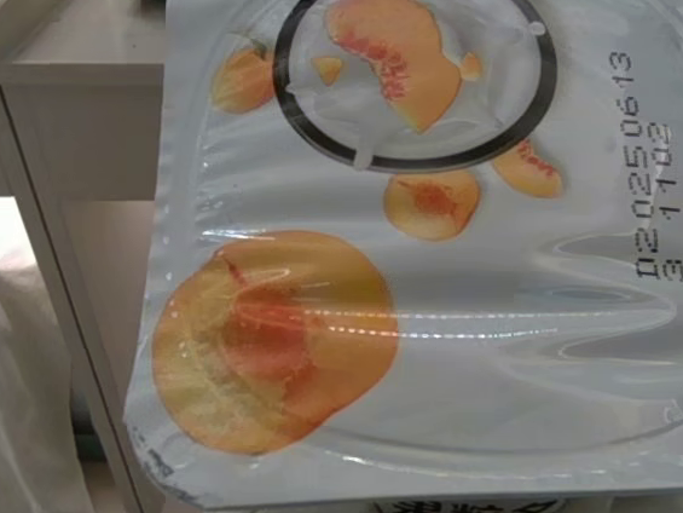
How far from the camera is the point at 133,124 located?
0.527 metres

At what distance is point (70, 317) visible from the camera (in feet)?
2.117

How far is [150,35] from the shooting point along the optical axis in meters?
0.525

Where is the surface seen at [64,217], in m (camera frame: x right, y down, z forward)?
(-0.204, -0.028, 0.590)

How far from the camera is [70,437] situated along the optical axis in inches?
33.02

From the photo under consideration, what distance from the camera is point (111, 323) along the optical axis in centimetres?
68.0

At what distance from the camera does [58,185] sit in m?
0.569

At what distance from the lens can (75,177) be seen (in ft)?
1.845

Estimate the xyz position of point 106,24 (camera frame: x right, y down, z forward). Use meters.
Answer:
(-0.156, -0.154, 0.543)

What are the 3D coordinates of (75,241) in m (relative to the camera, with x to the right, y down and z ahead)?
(-0.203, -0.011, 0.611)

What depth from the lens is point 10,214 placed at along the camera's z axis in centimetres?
86.8

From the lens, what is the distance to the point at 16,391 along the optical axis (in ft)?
2.622
